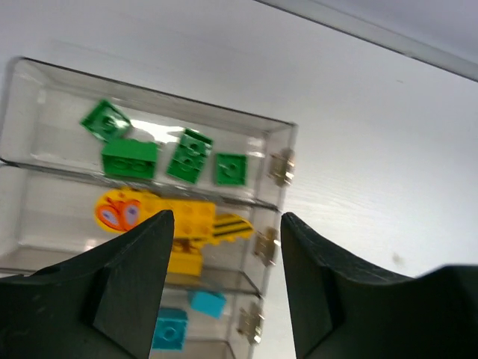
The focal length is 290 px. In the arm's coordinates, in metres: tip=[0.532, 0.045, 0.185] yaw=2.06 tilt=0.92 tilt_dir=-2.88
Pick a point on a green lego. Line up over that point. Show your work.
Green lego: pixel (107, 123)
Spot straight below the gripper: (193, 204)
Gap right in the image ≈ -0.074 m
Gap up in the image ≈ 0.071 m
Image right, in the arm's axes = (cos(yaw), sin(yaw)) = (cos(2.06), sin(2.06)) = (-0.470, 0.883)
Image up, in the arm's axes = (-sin(yaw), cos(yaw)) = (-0.883, -0.470)
Move = gap right * image right + gap up * image up = -0.074 * (-0.470, 0.883) + 0.071 * (-0.883, -0.470) = (-0.028, -0.099) m
New position = tip + move = (0.532, 0.045) + (-0.028, -0.099) = (0.504, -0.054) m
Distance to move = sqrt((-0.028)^2 + (-0.099)^2) = 0.103 m
Lined up before moving (within 0.02 m)? 0.103 >= 0.02, so no
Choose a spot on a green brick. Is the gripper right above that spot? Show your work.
Green brick: pixel (231, 166)
Spot straight below the gripper: (193, 204)
Gap right in the image ≈ 0.043 m
Gap up in the image ≈ 0.035 m
Image right, in the arm's axes = (cos(yaw), sin(yaw)) = (cos(2.06), sin(2.06)) = (-0.470, 0.883)
Image up, in the arm's axes = (-sin(yaw), cos(yaw)) = (-0.883, -0.470)
Move = gap right * image right + gap up * image up = 0.043 * (-0.470, 0.883) + 0.035 * (-0.883, -0.470) = (-0.051, 0.022) m
New position = tip + move = (0.532, 0.045) + (-0.051, 0.022) = (0.481, 0.067) m
Distance to move = sqrt((-0.051)^2 + 0.022^2) = 0.056 m
Lined up (within 0.02 m)? 0.056 >= 0.02, so no
